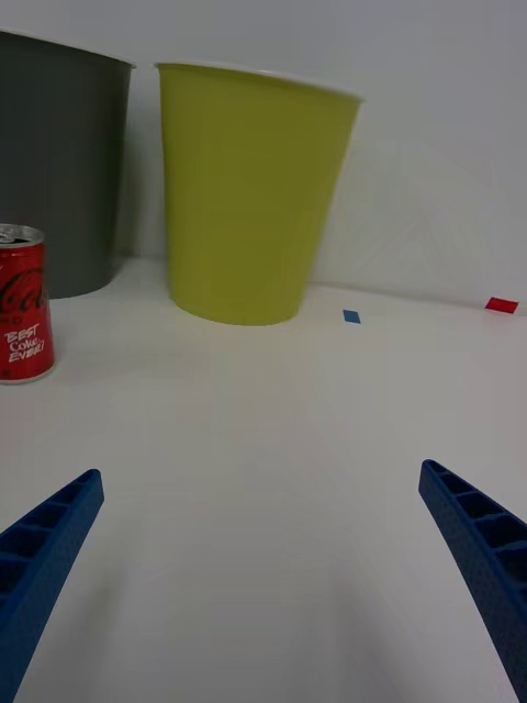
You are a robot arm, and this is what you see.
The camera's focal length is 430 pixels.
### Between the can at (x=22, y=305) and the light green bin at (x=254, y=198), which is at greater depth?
the light green bin

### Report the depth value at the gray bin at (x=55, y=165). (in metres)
0.385 m

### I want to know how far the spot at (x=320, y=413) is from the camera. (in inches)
13.3 in

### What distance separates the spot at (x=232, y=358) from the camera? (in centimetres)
39.5 cm

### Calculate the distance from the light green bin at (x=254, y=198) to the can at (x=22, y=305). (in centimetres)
21.6 cm

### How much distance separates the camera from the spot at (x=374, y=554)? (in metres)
0.230 m

